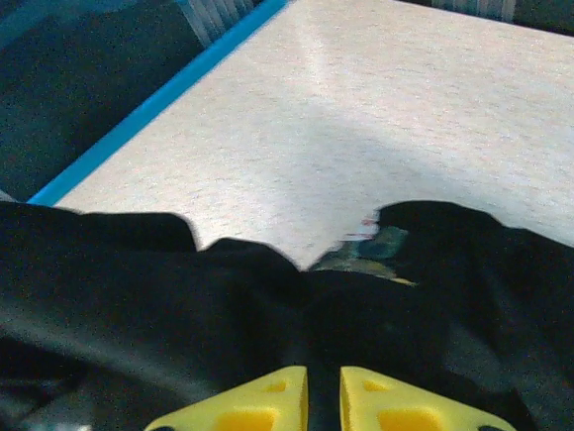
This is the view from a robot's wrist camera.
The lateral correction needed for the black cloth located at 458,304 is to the right.
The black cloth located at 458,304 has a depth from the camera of 28 centimetres.
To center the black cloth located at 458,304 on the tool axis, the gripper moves 10 centimetres right and 9 centimetres down.
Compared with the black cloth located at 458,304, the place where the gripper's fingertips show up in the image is lower.
